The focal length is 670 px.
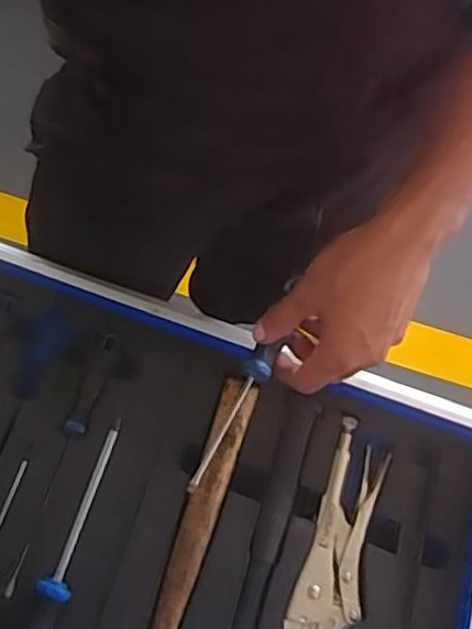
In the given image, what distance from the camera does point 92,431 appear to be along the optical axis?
24.49 inches

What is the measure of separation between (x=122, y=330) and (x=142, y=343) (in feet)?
0.079

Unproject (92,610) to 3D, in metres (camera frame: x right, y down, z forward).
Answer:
(-0.123, 0.250, 0.574)

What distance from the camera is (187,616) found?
1.915 feet

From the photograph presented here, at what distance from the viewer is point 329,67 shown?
37.8cm

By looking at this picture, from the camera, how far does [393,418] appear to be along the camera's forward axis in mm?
668

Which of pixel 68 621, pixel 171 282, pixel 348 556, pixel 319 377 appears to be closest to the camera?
pixel 319 377

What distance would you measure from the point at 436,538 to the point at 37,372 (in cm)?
39.5

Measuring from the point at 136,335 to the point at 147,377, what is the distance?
0.141ft

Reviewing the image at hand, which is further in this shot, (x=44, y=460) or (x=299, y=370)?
(x=44, y=460)

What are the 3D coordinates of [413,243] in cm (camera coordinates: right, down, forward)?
(10.8, -4.5, 43.1)

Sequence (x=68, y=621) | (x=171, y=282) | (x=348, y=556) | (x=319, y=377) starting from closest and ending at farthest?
1. (x=319, y=377)
2. (x=68, y=621)
3. (x=348, y=556)
4. (x=171, y=282)

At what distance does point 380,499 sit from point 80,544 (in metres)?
0.275

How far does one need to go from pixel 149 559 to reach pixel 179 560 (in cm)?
2.7

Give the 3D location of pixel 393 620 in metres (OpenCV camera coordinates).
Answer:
(0.132, 0.263, 0.619)

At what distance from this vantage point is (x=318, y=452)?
25.71 inches

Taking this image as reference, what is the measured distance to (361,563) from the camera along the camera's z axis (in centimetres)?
62.9

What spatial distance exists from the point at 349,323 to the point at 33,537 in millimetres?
339

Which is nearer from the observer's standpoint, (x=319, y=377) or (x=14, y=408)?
(x=319, y=377)

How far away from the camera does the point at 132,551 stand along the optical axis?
59.4 cm

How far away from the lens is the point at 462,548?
64.0 cm

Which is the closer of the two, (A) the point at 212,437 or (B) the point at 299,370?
(B) the point at 299,370

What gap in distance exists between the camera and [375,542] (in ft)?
2.084
